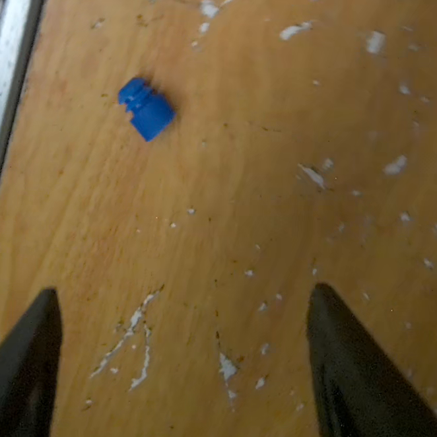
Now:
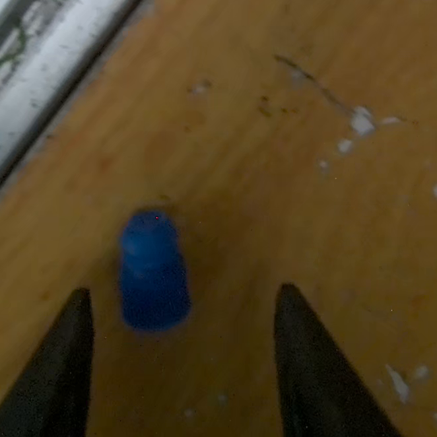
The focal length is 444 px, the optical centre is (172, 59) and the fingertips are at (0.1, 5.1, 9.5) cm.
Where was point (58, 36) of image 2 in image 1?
[7, 23]
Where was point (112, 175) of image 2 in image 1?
[69, 91]
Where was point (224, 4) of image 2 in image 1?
out of view
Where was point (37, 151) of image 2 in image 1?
[25, 90]
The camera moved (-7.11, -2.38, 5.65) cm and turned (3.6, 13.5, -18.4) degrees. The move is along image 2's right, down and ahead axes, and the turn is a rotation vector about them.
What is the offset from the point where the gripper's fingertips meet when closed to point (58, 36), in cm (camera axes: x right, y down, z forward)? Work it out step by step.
Match in image 1: (7, 23)
Lens distortion: small
Corrected for the turn = (7, 23) rotated by (-3.6, -13.5, 18.4) degrees = (-104, -26)
Disparity in x = -104 − 58 = -162 px
Pixels from centre = -104 − 172 = -276 px
Depth = (focal length × move right − pixels from centre × move ahead) / disparity = (444 × (-7.11) − (-276) × 5.65) / (-162) = (-3156.84 − (-1559.4)) / (-162) = -1597.44 / (-162) = 9.9 cm
Right of the camera = (x − centre x) × depth / focal length = (58 − 172) × 9.9 / 444 = -2.5 cm
Down from the camera = (y − centre y) × depth / focal length = (36 − 59) × 9.9 / 444 = -0.5 cm
From the fingertips = (right, down, depth) − fingertips = (-2.5, -0.5, 9.9) − (0.1, 5.1, 9.5) = (-2.6, -5.6, 0.4) cm
Between the fingers? no
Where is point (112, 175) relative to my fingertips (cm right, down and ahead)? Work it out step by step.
Match in image 1: (69, 91)
Lens distortion: small
Corrected for the turn = (69, 91) rotated by (-3.6, -13.5, 18.4) degrees = (-59, 68)
Disparity in x = -59 − 112 = -171 px
Pixels from centre = -59 − 172 = -231 px
Depth = (focal length × move right − pixels from centre × move ahead) / disparity = (444 × (-7.11) − (-231) × 5.65) / (-171) = (-3156.84 − (-1305.15)) / (-171) = -1851.69 / (-171) = 10.8 cm
Right of the camera ≈ -1.5 cm
Down from the camera ≈ 2.6 cm
From the fingertips = (right, down, depth) − fingertips = (-1.5, 2.6, 10.8) − (0.1, 5.1, 9.5) = (-1.6, -2.5, 1.3) cm
Between the fingers? no
